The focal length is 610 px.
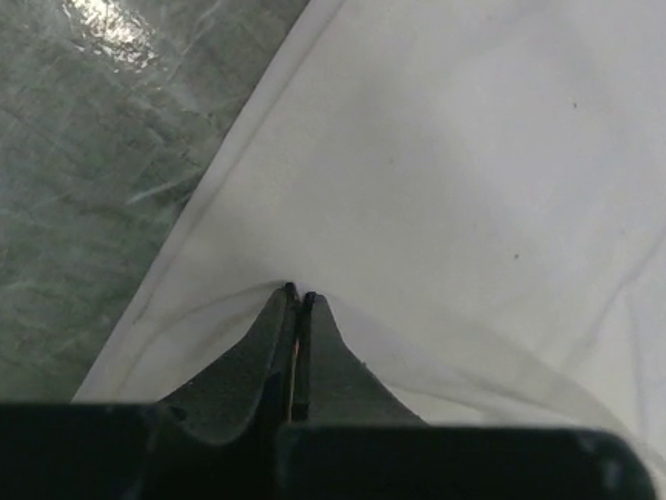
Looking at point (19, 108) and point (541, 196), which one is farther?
point (541, 196)

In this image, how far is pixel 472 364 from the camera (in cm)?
25.8

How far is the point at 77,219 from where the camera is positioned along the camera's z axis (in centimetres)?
17.9

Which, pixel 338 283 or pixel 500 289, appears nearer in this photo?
pixel 338 283

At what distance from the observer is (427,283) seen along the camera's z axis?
237mm

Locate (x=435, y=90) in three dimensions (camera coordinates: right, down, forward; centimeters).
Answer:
(3.7, -5.8, 21.7)

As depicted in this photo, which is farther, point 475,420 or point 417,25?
point 475,420

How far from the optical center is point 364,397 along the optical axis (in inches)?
3.33

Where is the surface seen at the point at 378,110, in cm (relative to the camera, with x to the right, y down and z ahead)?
(1.6, -4.9, 21.0)

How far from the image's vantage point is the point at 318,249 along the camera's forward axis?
0.214 meters

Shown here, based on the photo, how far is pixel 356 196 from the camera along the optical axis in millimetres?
215

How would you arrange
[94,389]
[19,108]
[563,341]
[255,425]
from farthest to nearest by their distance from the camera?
1. [563,341]
2. [94,389]
3. [19,108]
4. [255,425]

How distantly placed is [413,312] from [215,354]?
79mm

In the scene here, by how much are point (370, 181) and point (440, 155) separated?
0.030m

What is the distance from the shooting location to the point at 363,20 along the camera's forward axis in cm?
19.9

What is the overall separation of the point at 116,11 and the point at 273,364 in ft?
0.404

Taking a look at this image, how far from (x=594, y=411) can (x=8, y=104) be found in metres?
0.283

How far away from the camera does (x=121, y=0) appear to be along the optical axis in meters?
0.168

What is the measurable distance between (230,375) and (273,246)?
0.117 meters

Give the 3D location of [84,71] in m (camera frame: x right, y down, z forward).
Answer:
(-0.071, -0.051, 0.169)

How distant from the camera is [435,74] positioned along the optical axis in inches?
8.47

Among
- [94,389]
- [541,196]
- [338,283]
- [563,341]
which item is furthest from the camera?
[563,341]

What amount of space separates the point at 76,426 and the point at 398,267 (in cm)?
20.0
